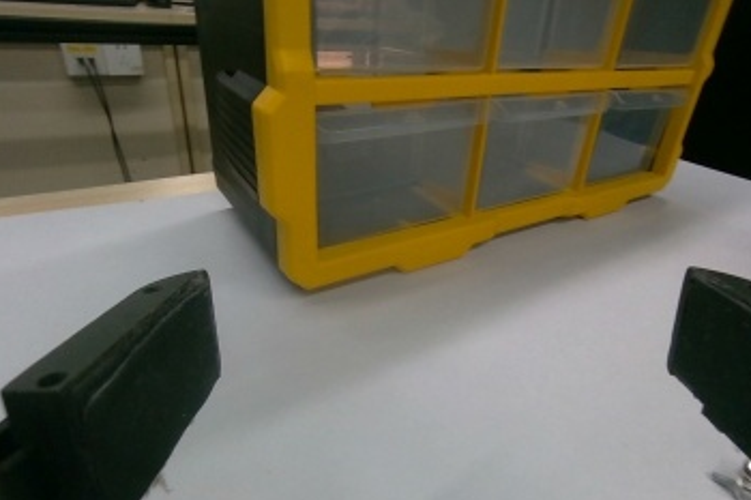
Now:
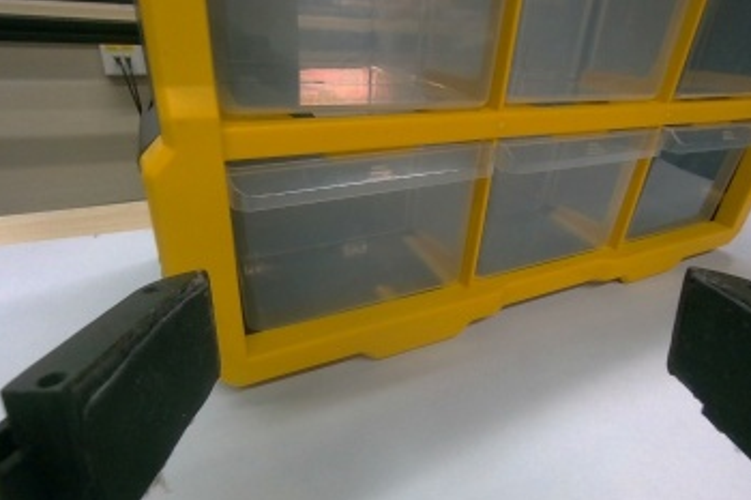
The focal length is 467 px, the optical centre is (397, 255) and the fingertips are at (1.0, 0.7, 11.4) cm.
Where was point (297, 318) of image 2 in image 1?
[348, 239]
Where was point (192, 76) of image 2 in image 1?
[297, 41]
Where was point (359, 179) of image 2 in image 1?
[399, 121]
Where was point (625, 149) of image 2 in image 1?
[582, 105]
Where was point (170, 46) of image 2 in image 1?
[286, 18]
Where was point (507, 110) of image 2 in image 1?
[498, 73]
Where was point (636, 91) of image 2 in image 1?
[587, 61]
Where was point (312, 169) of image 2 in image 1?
[367, 115]
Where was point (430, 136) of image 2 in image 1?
[445, 91]
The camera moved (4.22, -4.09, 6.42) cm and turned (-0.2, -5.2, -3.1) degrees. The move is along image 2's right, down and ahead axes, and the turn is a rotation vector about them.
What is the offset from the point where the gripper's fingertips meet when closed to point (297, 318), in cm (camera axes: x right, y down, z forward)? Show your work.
Match in image 1: (348, 239)
Lens distortion: small
Corrected for the turn = (348, 239) rotated by (0.2, 5.2, 3.1) degrees = (392, 236)
Parallax in x = 392 − 297 = 95 px
Pixels from centre = 392 − 397 = -5 px
Depth = (focal length × move right − pixels from centre × move ahead) / parallax = (467 × 4.22 − (-5) × 6.42) / 95 = (1970.74 − (-32.1)) / 95 = 2002.84 / 95 = 21.1 cm
Right of the camera = (x − centre x) × depth / focal length = (297 − 397) × 21.1 / 467 = -4.5 cm
Down from the camera = (y − centre y) × depth / focal length = (318 − 255) × 21.1 / 467 = 2.8 cm
Offset = (right, down, depth) − fingertips = (-4.5, 2.8, 21.1) − (1.0, 0.7, 11.4) = (-5.5, 2.1, 9.7) cm
Between the fingers? no
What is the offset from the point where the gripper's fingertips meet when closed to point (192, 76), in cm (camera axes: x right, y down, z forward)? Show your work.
Match in image 1: (297, 41)
Lens distortion: small
Corrected for the turn = (297, 41) rotated by (0.2, 5.2, 3.1) degrees = (352, 38)
Parallax in x = 352 − 192 = 160 px
Pixels from centre = 352 − 397 = -45 px
Depth = (focal length × move right − pixels from centre × move ahead) / parallax = (467 × 4.22 − (-45) × 6.42) / 160 = (1970.74 − (-288.9)) / 160 = 2259.64 / 160 = 14.1 cm
Right of the camera = (x − centre x) × depth / focal length = (192 − 397) × 14.1 / 467 = -6.2 cm
Down from the camera = (y − centre y) × depth / focal length = (76 − 255) × 14.1 / 467 = -5.4 cm
Offset = (right, down, depth) − fingertips = (-6.2, -5.4, 14.1) − (1.0, 0.7, 11.4) = (-7.2, -6.1, 2.7) cm
Between the fingers? no
